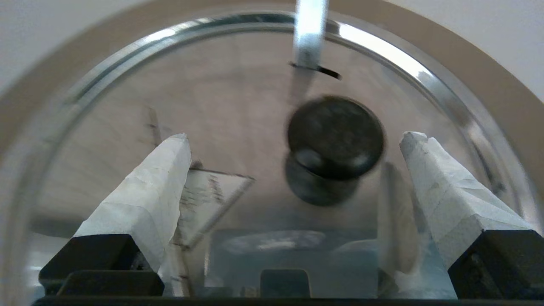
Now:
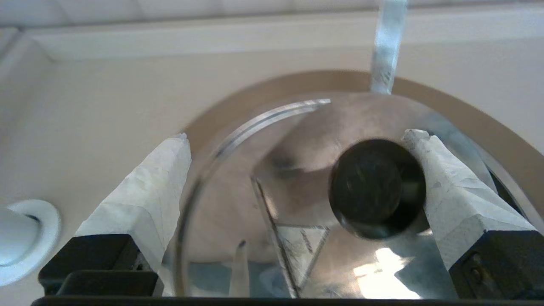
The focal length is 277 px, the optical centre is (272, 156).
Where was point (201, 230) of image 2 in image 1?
[63, 171]
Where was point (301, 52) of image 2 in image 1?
out of view
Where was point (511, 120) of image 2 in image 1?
[479, 37]
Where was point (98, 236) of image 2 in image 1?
on the gripper
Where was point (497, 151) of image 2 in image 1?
[459, 69]
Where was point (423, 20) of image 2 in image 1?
out of view
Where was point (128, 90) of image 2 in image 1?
out of view
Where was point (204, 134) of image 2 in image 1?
[85, 52]
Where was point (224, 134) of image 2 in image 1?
[111, 50]
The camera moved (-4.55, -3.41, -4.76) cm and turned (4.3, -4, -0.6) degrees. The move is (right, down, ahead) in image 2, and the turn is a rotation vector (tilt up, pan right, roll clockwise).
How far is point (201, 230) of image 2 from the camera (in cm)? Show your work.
Same point in image 1: (63, 171)
Lens distortion: small
Corrected for the turn = (63, 171) rotated by (-4.3, 4, 0.6) degrees = (90, 189)
Shift in x = 90 - 201 = -111 px
Pixels from centre = 90 - 272 = -182 px
Depth = (focal length * move right - pixels from centre * move ahead) / shift = (277 * (-4.55) - (-182) * (-4.76)) / (-111) = (-1260.35 - 866.32) / (-111) = -2126.67 / (-111) = 19.2 cm
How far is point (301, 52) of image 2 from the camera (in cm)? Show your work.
Same point in image 1: out of view, so can't triangulate
Estimated depth: about 27.7 cm
